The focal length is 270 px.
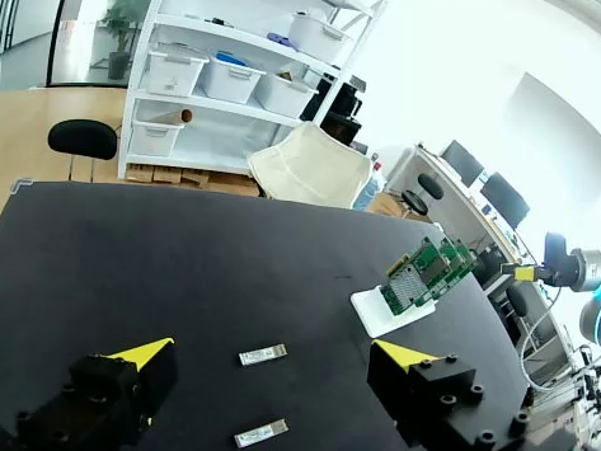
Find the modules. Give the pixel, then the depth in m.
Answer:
(263, 432), 0.203 m

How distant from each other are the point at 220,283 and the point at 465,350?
0.538m

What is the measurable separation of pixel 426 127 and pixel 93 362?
10.929 feet

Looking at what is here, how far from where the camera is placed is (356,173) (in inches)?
57.43

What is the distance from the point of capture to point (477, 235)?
104.98 inches

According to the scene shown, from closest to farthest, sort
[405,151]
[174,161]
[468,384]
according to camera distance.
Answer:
[468,384] < [174,161] < [405,151]

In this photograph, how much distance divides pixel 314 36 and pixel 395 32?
1.213 meters

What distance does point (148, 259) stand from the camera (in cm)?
28.7

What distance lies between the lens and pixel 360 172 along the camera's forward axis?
1454 mm

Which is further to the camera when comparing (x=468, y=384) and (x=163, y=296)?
(x=163, y=296)

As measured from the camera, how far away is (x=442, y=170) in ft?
8.533

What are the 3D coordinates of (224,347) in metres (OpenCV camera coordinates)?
(-0.081, 0.132, 0.260)

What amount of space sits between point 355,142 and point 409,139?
773mm

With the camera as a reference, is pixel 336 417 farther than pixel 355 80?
No

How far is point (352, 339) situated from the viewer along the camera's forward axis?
1.167 feet

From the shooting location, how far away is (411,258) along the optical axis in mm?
368

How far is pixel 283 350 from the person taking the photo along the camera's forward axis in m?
0.290

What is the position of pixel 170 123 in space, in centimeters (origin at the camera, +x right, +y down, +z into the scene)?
(-69.1, -57.3, 126.8)
